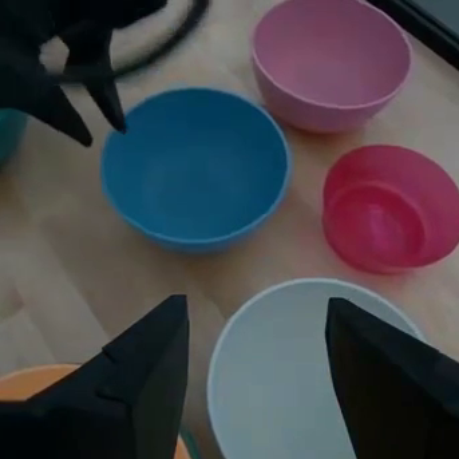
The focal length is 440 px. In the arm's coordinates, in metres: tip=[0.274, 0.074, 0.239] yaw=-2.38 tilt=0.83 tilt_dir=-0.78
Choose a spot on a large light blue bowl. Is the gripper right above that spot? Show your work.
Large light blue bowl: at (198, 165)
Going straight down, the gripper lands at: (237, 409)
Offset right in the picture ≈ -0.031 m
Offset up in the picture ≈ 0.219 m
Picture right, in the arm's axes = (cos(yaw), sin(yaw)) = (cos(-2.38), sin(-2.38)) = (-0.724, -0.690)
Picture up, in the arm's axes = (-sin(yaw), cos(yaw)) = (0.690, -0.724)
Move = offset right × picture right + offset up × picture up = -0.031 × (-0.724, -0.690) + 0.219 × (0.690, -0.724) = (0.174, -0.137) m
Goal = tip + move = (0.274, 0.074) + (0.174, -0.137) = (0.448, -0.063) m
Length of the move = √(0.174² + (-0.137)²) = 0.221 m
Lined up (within 0.02 m)? 0.221 ≥ 0.02, so no
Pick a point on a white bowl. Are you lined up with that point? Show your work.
White bowl: at (279, 427)
Going straight down, the gripper lands at: (237, 409)
Offset right in the picture ≈ 0.031 m
Offset up in the picture ≈ -0.008 m
Picture right, in the arm's axes = (cos(yaw), sin(yaw)) = (cos(-2.38), sin(-2.38)) = (-0.724, -0.690)
Picture up, in the arm's axes = (-sin(yaw), cos(yaw)) = (0.690, -0.724)
Move = offset right × picture right + offset up × picture up = 0.031 × (-0.724, -0.690) + (-0.008) × (0.690, -0.724) = (-0.028, -0.016) m
Goal = tip + move = (0.274, 0.074) + (-0.028, -0.016) = (0.246, 0.058) m
Length of the move = √((-0.028)² + (-0.016)²) = 0.032 m
Lined up (within 0.02 m)? 0.032 ≥ 0.02, so no
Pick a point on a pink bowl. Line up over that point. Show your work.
Pink bowl: at (391, 196)
Going straight down, the gripper lands at: (237, 409)
Offset right in the picture ≈ 0.152 m
Offset up in the picture ≈ 0.198 m
Picture right, in the arm's axes = (cos(yaw), sin(yaw)) = (cos(-2.38), sin(-2.38)) = (-0.724, -0.690)
Picture up, in the arm's axes = (-sin(yaw), cos(yaw)) = (0.690, -0.724)
Move = offset right × picture right + offset up × picture up = 0.152 × (-0.724, -0.690) + 0.198 × (0.690, -0.724) = (0.027, -0.248) m
Goal = tip + move = (0.274, 0.074) + (0.027, -0.248) = (0.301, -0.174) m
Length of the move = √(0.027² + (-0.248)²) = 0.249 m
Lined up before the move (within 0.02 m)? 0.249 ≥ 0.02, so no
